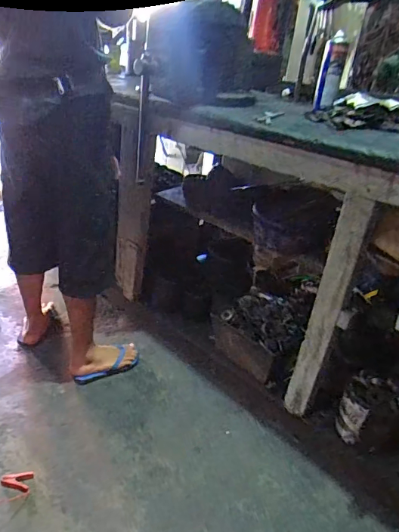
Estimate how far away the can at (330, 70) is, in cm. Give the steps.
Endpoints: (342, 29), (320, 109)
Physical span ≈ 25.0 cm
Apparent span = √((342 − 320)² + (109 − 29)²) = 83 px
Focal length ≈ 430 px
Depth = focal length × physical span / apparent span = 430 × 25.0 / 83 = 129.5 cm
